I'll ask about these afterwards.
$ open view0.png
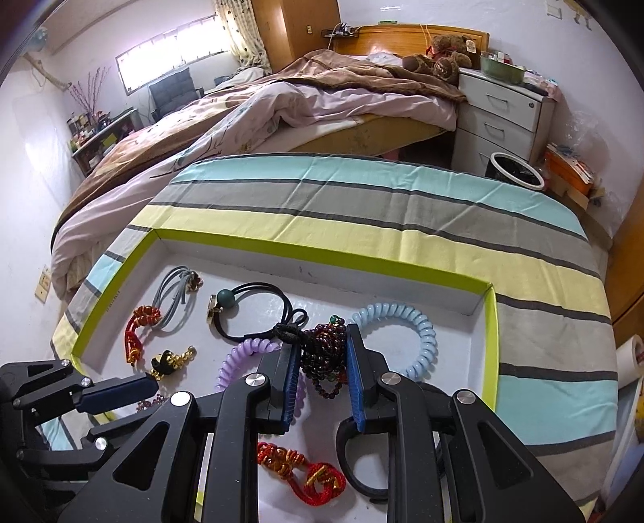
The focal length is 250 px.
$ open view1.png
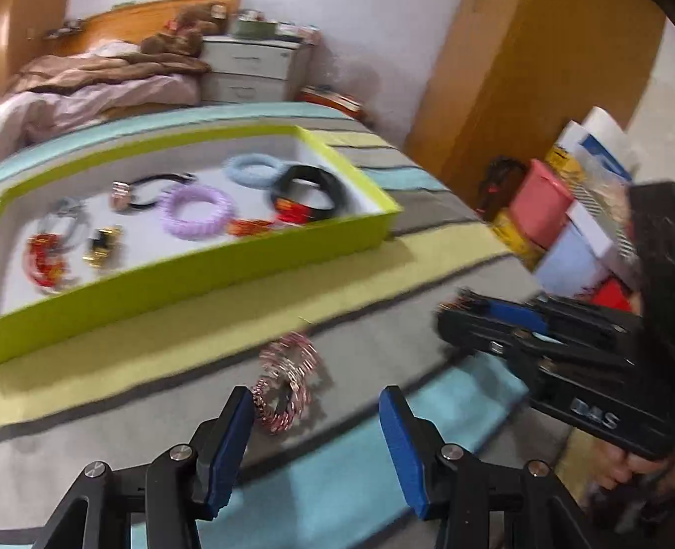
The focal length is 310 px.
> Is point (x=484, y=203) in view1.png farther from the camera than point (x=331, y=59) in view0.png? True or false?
False
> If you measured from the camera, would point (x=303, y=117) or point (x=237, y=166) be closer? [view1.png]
point (x=237, y=166)
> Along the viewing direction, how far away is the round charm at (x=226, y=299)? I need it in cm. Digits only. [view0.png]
16.1
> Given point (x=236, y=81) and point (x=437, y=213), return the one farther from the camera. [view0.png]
point (x=236, y=81)
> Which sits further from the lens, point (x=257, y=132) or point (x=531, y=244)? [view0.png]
point (x=257, y=132)
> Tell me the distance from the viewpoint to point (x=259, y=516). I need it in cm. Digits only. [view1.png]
8.7
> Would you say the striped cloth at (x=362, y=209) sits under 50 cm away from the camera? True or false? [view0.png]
True
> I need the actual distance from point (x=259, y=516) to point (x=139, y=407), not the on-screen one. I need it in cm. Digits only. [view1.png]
6.9
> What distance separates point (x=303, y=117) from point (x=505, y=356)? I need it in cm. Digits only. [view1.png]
39.1
